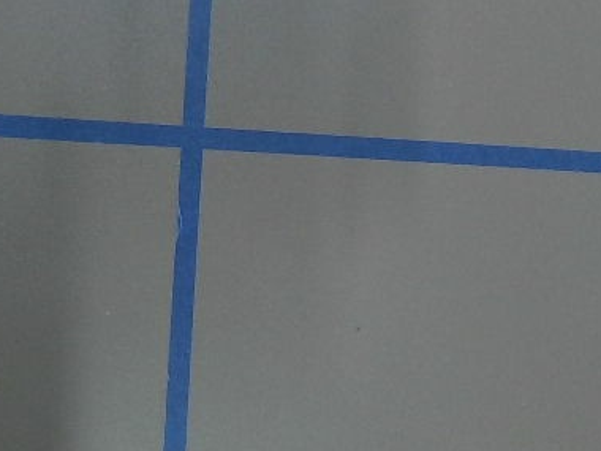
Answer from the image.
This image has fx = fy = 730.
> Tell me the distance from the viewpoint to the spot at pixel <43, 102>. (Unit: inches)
~12.7 inches
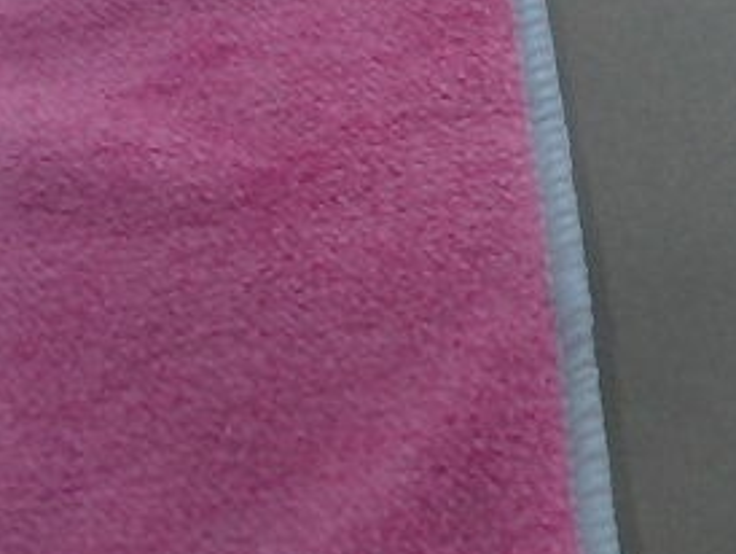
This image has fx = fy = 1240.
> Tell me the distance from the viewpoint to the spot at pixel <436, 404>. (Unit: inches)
~7.5 inches
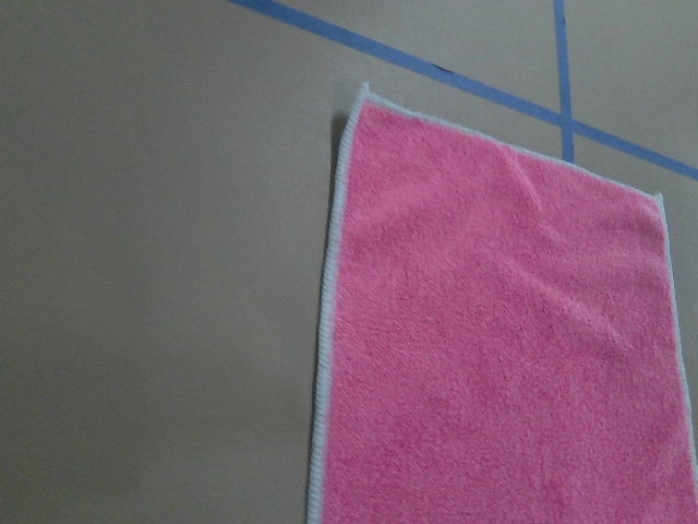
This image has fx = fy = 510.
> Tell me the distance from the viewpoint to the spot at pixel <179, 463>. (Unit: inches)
~7.3 inches
